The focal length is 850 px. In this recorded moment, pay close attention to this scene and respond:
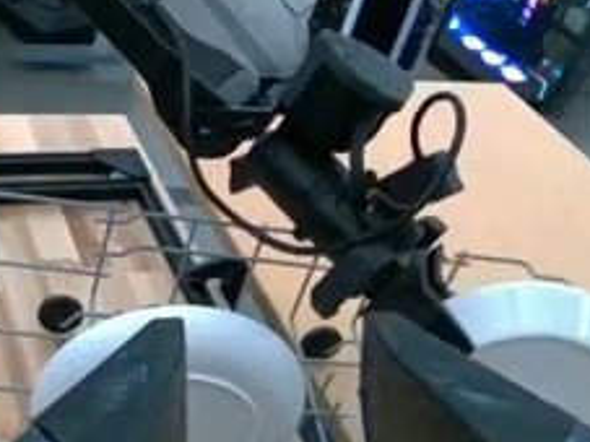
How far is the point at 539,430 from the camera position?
7.9cm

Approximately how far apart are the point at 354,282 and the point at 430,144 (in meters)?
0.834

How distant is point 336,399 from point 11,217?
1.341 feet

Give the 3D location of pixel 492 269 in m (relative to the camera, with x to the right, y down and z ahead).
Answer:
(0.248, 0.062, 1.121)

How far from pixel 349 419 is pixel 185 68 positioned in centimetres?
37.9

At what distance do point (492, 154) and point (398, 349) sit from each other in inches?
52.54

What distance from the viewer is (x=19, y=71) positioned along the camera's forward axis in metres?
2.654

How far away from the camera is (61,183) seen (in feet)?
3.199

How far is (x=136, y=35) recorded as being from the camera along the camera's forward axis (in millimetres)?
617

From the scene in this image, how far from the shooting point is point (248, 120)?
0.612m

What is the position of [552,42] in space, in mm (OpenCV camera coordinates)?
(968, -681, 3364)

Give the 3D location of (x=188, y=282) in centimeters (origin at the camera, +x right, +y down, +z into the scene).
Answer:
(-11.5, 6.5, 88.8)

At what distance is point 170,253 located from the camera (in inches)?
37.00

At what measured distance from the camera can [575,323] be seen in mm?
626

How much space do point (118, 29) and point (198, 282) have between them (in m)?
0.339

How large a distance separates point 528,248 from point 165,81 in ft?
2.362

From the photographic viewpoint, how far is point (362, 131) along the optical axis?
1.963 feet

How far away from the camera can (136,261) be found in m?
0.921
